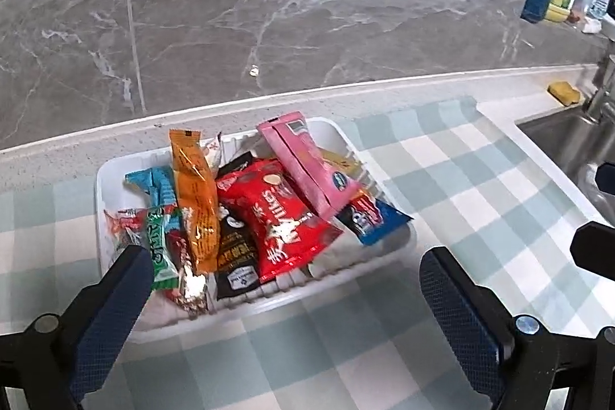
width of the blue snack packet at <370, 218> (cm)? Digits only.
5
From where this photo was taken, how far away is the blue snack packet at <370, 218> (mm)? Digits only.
307
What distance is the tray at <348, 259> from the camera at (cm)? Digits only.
29
